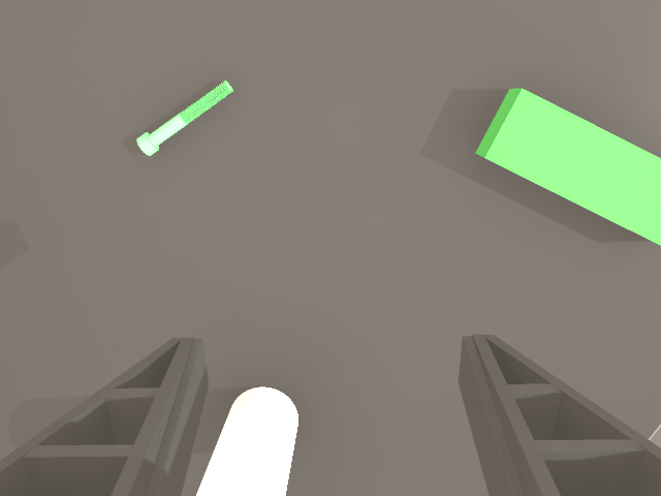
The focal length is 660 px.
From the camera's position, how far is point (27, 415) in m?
0.222

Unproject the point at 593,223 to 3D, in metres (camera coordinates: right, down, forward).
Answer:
(0.080, -0.007, 0.200)

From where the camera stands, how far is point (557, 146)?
7.08 inches

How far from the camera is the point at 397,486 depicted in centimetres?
22.3

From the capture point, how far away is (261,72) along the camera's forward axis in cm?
19.3

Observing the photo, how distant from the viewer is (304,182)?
0.657 feet

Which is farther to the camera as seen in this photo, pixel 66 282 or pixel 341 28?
pixel 66 282

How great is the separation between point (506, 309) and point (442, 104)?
6.7 centimetres

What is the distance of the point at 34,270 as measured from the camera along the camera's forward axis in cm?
21.0

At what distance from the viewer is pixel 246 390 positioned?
8.53 inches

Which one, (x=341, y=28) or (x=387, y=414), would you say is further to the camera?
(x=387, y=414)

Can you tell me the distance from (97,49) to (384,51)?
85 mm

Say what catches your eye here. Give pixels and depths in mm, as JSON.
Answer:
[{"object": "cylinder", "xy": [253, 446], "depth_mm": 180}, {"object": "block", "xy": [576, 161], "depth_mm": 181}, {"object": "bolt", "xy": [182, 119], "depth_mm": 192}]

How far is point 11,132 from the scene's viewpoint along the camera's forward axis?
200 mm

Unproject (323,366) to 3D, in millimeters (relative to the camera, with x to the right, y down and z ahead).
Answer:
(-2, 39, 214)

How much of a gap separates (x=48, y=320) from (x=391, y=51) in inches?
5.46

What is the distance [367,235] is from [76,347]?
0.102 meters
